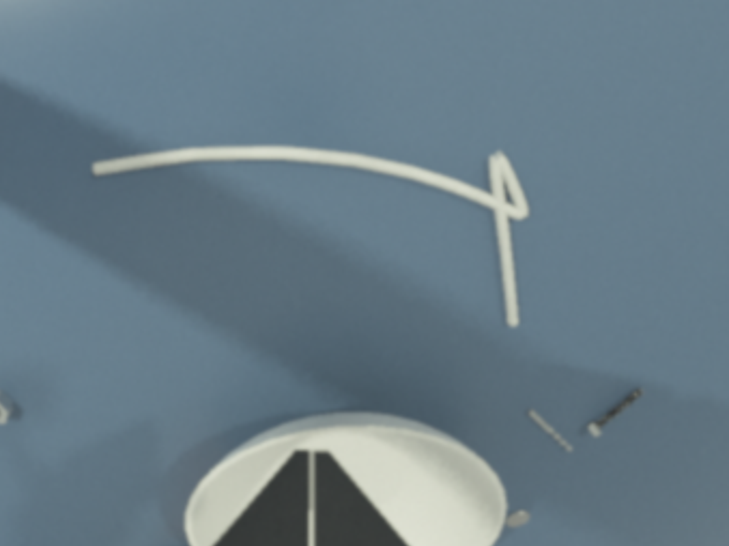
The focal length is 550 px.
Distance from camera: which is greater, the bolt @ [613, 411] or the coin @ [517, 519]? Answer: the coin
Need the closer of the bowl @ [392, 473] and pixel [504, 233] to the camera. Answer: pixel [504, 233]
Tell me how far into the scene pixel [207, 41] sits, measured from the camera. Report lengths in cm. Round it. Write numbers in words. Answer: twenty centimetres
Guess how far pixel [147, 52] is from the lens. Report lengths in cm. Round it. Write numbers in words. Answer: twenty centimetres
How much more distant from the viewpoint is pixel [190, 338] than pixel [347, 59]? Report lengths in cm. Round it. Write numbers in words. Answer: six centimetres
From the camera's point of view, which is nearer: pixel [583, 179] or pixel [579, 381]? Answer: pixel [583, 179]
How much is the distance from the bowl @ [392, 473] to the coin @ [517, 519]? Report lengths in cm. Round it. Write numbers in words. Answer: twelve centimetres
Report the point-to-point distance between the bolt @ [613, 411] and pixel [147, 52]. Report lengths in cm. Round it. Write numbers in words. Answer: thirty-three centimetres
